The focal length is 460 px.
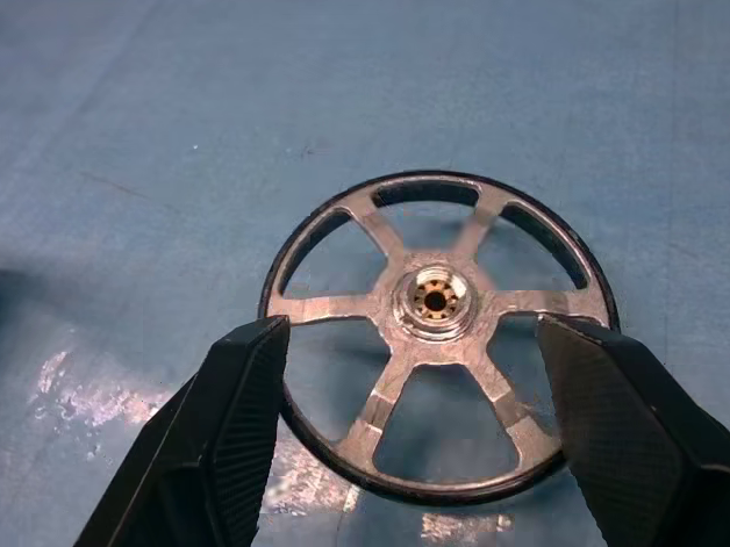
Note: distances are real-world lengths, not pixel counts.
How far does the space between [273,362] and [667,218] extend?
0.129 m

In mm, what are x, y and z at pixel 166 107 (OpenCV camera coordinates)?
(-107, -90, 247)

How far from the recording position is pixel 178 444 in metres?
0.062

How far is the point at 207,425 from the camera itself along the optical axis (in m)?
0.065

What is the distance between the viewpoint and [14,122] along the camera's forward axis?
0.286 metres

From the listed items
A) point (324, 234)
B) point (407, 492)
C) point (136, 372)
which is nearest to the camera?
point (407, 492)

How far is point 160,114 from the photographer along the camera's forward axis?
245 millimetres

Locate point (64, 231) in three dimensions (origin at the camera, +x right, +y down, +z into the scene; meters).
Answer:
(-0.143, -0.020, 0.216)

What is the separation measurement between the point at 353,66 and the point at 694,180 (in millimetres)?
150

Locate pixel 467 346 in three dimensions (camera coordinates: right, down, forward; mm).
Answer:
(23, 16, 103)

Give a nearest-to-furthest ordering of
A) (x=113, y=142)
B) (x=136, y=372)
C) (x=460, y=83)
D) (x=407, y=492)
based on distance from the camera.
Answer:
(x=407, y=492) < (x=136, y=372) < (x=460, y=83) < (x=113, y=142)

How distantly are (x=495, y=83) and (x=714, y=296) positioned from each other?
114 millimetres

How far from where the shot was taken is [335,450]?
0.339ft

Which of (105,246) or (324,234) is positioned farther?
(105,246)

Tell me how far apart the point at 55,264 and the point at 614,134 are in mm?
238

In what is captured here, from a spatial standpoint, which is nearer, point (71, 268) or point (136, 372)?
point (136, 372)

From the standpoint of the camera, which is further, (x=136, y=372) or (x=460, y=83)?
(x=460, y=83)

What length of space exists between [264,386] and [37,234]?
0.202 m

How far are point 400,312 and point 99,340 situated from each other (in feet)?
0.427

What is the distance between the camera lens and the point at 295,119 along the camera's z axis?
21.2 centimetres

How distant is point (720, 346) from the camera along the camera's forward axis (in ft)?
0.410

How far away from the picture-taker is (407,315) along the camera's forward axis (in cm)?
10.6

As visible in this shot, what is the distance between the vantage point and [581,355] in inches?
3.32
